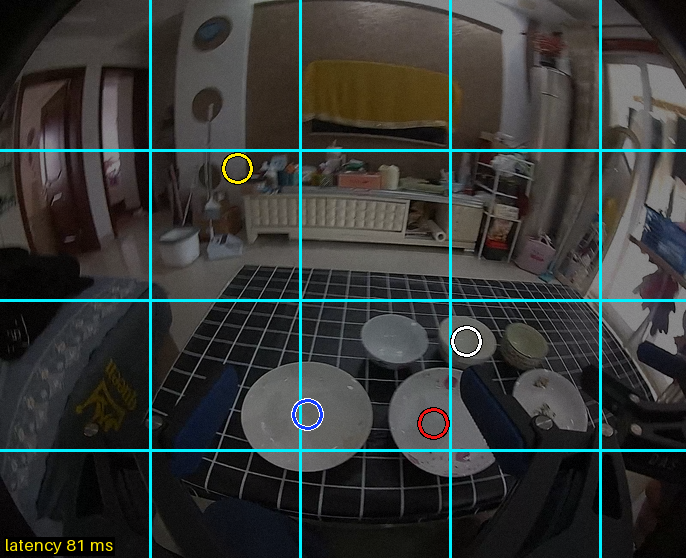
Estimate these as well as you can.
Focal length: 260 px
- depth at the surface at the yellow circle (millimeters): 1862
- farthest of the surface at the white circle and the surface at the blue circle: surface at the white circle
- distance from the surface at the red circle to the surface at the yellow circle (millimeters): 2178
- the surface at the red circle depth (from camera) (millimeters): 338
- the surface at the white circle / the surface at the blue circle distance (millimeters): 325
